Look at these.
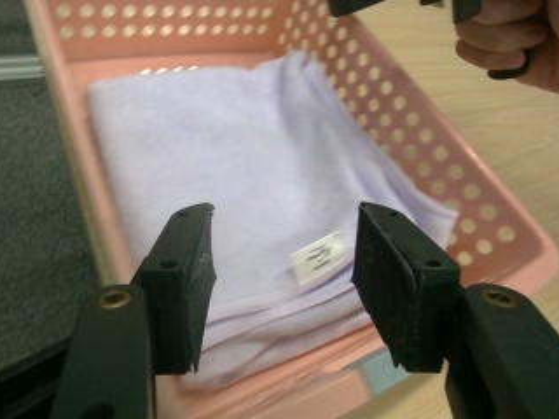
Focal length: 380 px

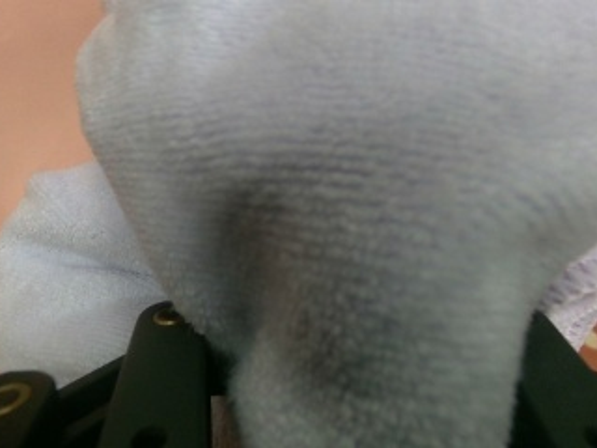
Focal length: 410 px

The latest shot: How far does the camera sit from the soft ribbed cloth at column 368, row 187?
5.7 centimeters

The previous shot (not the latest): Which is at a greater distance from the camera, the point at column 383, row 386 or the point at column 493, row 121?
The point at column 493, row 121

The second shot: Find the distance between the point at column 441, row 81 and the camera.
5.9 centimeters

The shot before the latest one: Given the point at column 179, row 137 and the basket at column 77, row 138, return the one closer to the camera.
The basket at column 77, row 138

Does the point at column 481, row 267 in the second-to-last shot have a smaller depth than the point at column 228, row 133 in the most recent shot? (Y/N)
N

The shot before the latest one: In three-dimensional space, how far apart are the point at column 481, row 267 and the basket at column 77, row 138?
23.1 centimeters

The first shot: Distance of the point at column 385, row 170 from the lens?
26.0 centimeters

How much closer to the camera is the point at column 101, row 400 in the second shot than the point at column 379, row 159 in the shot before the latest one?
19.2 centimeters

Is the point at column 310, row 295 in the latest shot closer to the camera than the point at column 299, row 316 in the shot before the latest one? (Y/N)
Y

